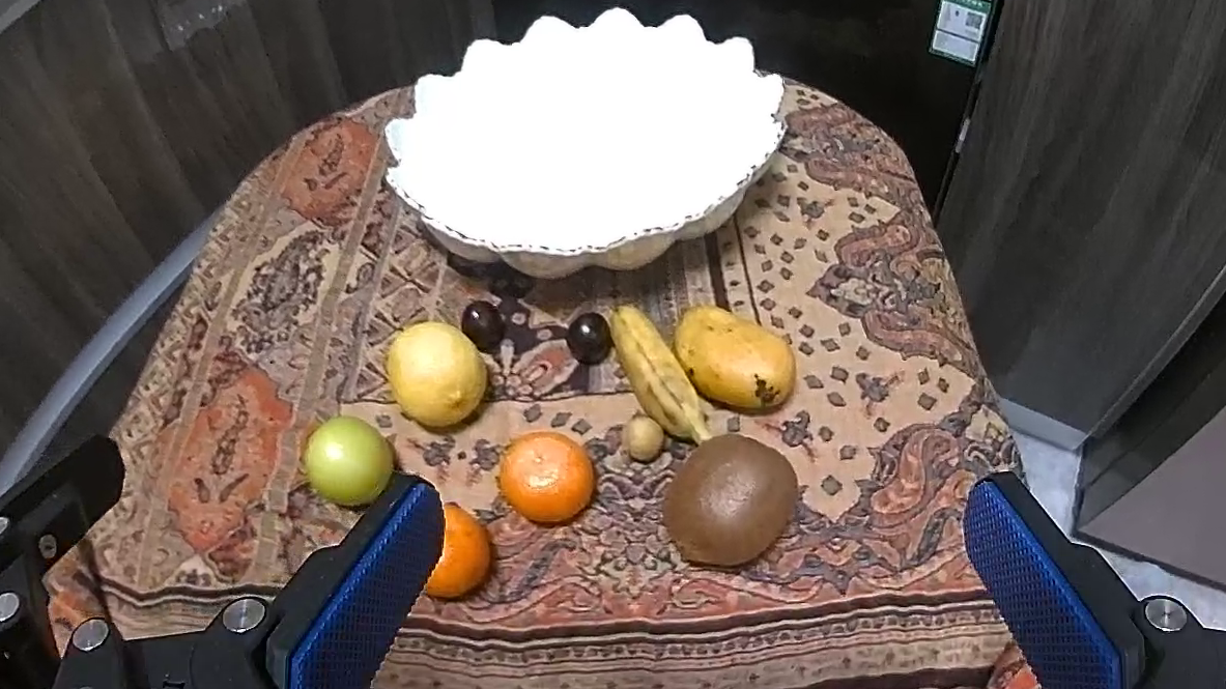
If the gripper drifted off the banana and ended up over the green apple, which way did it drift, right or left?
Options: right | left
left
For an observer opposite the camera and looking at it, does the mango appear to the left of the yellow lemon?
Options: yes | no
yes
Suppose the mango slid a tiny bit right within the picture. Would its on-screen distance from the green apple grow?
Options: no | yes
yes
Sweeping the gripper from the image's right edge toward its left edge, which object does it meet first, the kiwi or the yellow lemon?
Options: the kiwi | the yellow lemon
the kiwi
